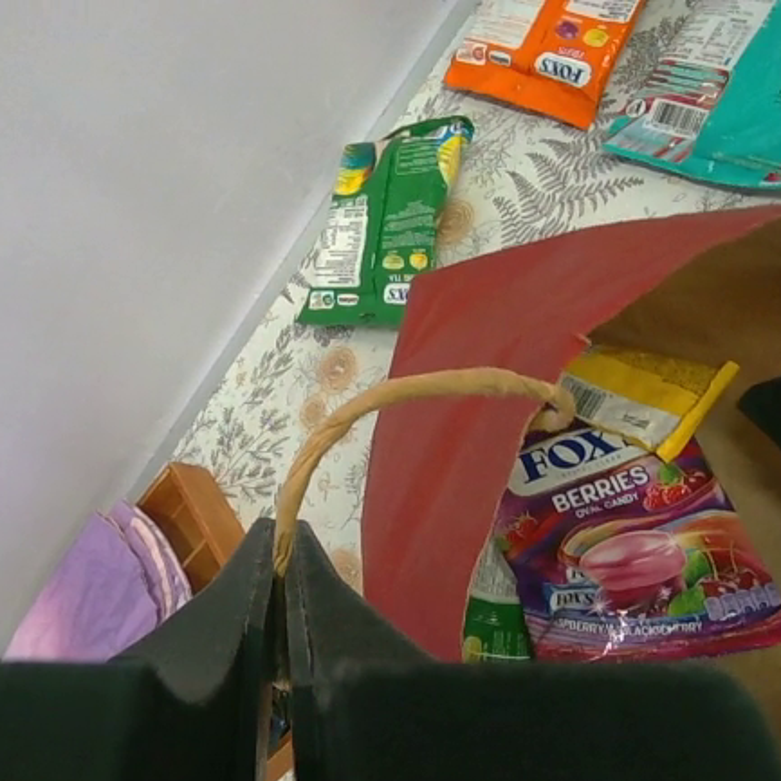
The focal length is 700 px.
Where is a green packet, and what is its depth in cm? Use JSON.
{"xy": [394, 181], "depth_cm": 54.4}
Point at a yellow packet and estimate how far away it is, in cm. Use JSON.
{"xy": [650, 397], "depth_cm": 40.5}
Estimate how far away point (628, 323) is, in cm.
40.4
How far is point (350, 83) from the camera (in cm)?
60.0
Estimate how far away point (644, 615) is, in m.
0.366
